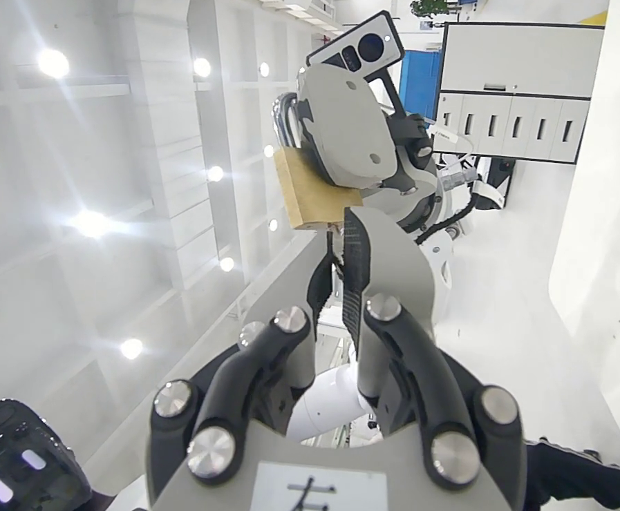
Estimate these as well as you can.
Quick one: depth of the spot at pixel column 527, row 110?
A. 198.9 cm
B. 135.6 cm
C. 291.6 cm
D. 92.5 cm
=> B.
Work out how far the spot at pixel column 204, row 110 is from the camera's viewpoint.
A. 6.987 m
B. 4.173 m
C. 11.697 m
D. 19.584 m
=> B.
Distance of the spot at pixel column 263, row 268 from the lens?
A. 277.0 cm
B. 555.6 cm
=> B.
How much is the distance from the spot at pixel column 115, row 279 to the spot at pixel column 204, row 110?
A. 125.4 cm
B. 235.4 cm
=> B.
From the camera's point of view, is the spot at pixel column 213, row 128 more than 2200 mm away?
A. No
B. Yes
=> B.
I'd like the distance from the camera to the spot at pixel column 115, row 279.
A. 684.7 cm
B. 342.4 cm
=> B.
